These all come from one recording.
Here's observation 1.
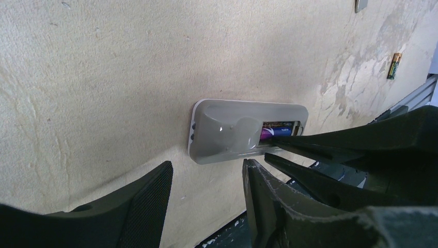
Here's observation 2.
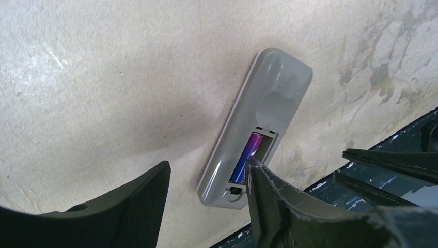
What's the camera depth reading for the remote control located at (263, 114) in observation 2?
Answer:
about 15.8 cm
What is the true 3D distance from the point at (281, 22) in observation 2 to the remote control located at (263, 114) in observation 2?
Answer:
about 6.9 cm
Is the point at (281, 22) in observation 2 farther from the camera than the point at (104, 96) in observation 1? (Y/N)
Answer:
Y
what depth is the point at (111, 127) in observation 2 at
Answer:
about 14.5 cm
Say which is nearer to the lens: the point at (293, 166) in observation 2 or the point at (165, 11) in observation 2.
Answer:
the point at (165, 11) in observation 2
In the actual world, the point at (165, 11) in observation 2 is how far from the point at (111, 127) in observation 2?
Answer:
about 8.1 cm
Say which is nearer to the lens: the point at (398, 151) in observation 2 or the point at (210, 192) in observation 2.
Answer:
the point at (210, 192) in observation 2
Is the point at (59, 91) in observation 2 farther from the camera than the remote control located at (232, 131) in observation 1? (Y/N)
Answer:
N
